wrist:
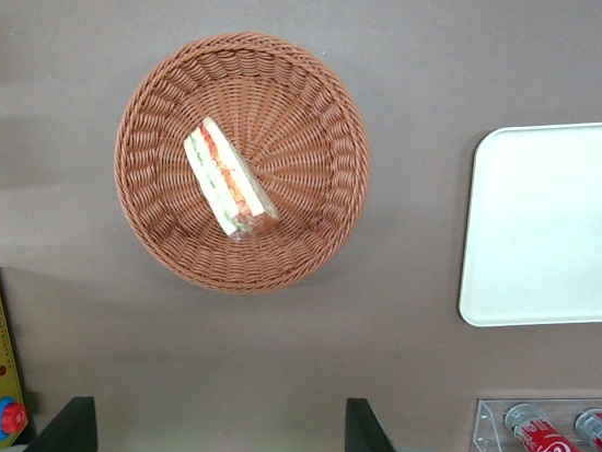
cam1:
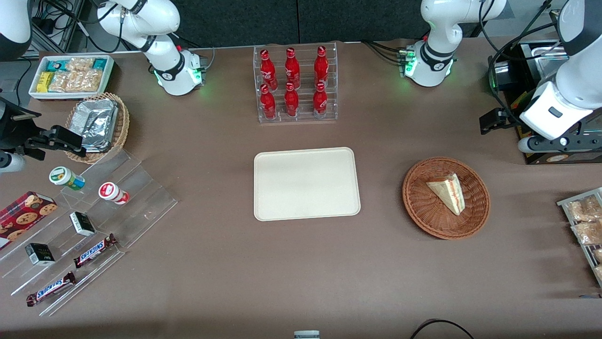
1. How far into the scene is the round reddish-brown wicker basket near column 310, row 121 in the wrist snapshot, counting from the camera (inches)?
It's about 19.9 inches away.
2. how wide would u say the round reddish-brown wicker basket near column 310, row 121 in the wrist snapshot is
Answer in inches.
Probably around 11.4 inches.
